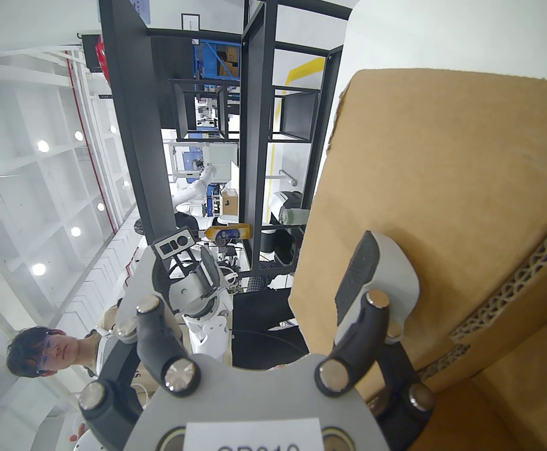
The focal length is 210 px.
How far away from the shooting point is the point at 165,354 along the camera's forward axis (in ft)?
0.202

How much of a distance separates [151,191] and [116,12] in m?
0.400

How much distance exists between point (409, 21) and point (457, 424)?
0.427 meters

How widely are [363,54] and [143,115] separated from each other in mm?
535

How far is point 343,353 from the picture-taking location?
0.201 ft

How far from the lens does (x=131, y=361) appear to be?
0.071 metres

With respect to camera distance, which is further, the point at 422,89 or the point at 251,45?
the point at 251,45

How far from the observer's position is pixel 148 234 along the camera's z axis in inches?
23.23

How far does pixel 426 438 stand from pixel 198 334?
1.253 ft

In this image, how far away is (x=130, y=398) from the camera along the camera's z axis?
0.063 meters

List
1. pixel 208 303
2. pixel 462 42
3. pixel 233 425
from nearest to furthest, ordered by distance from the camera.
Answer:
pixel 233 425, pixel 462 42, pixel 208 303

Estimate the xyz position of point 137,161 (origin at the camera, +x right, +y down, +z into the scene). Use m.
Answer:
(-0.320, -0.150, 0.489)

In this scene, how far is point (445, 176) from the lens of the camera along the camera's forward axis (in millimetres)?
83

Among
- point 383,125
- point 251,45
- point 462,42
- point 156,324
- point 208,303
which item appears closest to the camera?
point 156,324

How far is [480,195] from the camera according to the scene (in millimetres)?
72

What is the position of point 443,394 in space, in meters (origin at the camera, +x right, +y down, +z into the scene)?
(0.155, 0.151, 0.170)

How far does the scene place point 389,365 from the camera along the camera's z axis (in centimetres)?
7.1

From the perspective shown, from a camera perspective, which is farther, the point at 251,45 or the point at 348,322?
the point at 251,45

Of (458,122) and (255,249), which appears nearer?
(458,122)

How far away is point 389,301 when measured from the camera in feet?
0.242

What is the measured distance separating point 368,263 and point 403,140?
0.066 m

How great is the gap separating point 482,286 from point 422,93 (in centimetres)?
8.3

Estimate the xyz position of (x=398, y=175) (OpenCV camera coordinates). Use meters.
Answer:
(0.066, -0.025, 0.104)
